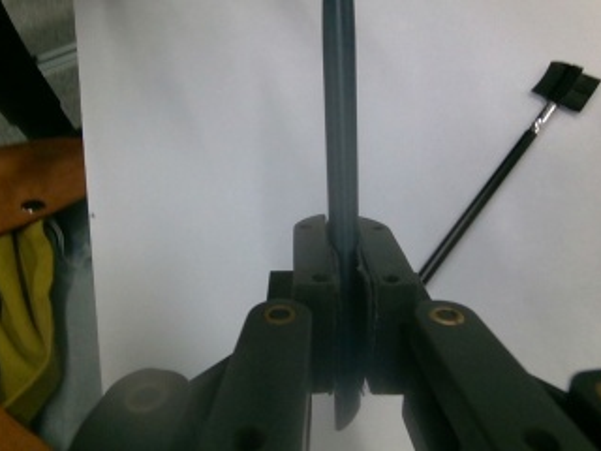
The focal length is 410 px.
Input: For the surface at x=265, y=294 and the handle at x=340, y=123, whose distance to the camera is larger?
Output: surface at x=265, y=294
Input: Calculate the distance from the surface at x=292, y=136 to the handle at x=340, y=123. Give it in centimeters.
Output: 13.2
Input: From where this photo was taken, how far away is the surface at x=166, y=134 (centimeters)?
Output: 22.8
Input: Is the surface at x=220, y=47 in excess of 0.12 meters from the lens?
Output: Yep.
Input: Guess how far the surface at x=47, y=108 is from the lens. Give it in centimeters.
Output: 47.6
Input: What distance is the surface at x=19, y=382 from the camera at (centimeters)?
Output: 22.5
